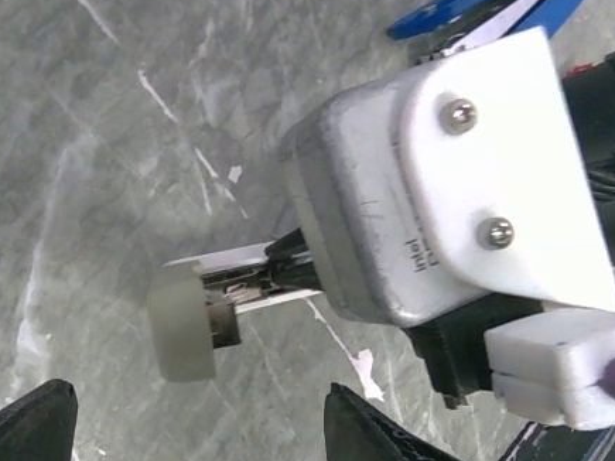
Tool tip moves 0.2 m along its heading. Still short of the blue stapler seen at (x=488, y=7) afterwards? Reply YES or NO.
YES.
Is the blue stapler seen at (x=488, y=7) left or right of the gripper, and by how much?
Right 0.142 m.
